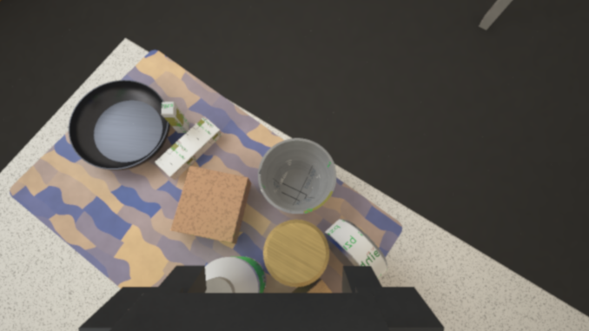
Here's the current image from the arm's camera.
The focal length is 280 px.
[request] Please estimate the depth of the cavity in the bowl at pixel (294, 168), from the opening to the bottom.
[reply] 5 centimetres
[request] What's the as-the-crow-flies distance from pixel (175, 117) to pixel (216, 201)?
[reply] 13 centimetres
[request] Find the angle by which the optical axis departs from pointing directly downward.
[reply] 18°
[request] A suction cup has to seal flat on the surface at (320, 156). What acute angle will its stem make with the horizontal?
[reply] 18°
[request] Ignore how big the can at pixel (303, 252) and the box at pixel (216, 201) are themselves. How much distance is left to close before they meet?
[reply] 5 centimetres
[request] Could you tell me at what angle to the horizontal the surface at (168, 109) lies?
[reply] 1°
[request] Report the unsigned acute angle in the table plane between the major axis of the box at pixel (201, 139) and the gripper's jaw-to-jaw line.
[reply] 48°
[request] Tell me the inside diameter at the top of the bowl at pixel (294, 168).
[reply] 10 centimetres
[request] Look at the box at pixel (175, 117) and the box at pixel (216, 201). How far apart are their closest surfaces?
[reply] 7 centimetres
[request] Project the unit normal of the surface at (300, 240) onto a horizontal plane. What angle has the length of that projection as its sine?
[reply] 0°
